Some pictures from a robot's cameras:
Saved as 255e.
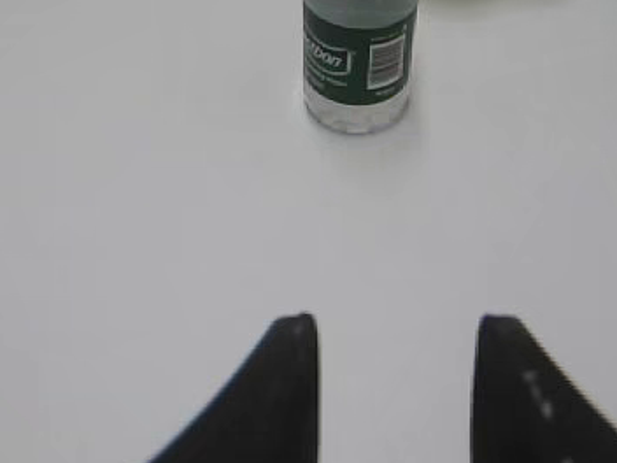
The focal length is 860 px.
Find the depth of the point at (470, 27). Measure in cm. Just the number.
52.0

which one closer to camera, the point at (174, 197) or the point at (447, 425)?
point at (447, 425)

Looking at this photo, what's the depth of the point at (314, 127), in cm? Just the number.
47.0

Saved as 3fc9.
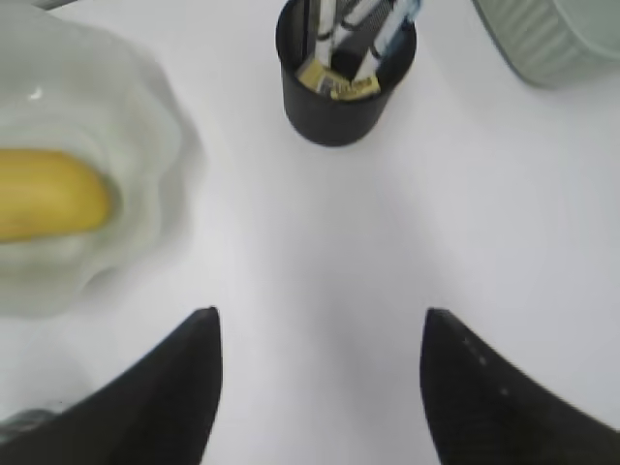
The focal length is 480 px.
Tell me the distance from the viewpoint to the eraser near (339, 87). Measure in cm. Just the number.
28.2

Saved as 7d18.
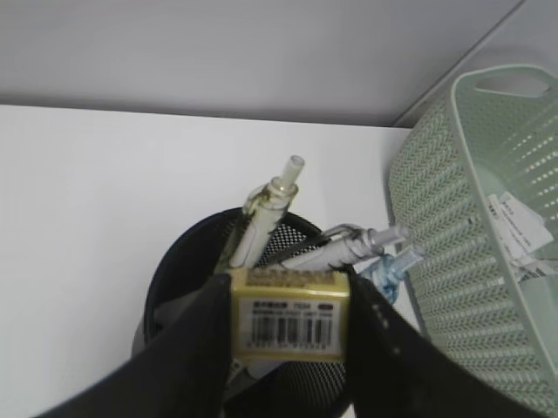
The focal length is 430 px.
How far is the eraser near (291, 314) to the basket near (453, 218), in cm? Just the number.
16.5

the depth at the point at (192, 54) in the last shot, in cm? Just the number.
24.9

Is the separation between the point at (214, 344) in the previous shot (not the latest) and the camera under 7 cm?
Nope

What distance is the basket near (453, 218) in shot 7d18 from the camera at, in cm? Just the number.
24.4

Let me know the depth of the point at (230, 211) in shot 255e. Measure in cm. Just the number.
43.6

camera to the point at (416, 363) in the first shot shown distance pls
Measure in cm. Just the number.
38.6

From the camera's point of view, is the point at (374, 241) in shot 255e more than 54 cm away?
Nope

